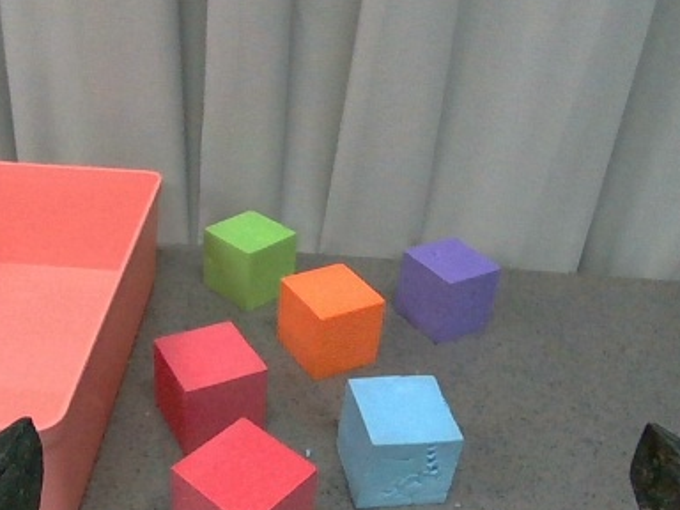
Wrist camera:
1. Which side of the frame, right or left, would you cut away to lose the purple cube @ (447, 287) while keeping the pink cube @ (245, 491)?
right
2. To set a block down between the purple cube @ (447, 287) and the pink cube @ (245, 491) in the image, which side of the purple cube @ (447, 287) should it go on, left or right?
left
3. In the OpenGL convention, where the camera looks down the negative z axis, which object has a z value nearer to zero, the pink cube @ (245, 491) or the purple cube @ (447, 287)?
the pink cube
4. If pixel rows were numbered from the bottom of the photo upward, which of the purple cube @ (447, 287) or the pink cube @ (245, 491) would sit on a lower-numbered row?
the pink cube
5. Scanning the photo bottom row first and moving up, which gets encountered later, the pink cube @ (245, 491) or the purple cube @ (447, 287)?
the purple cube
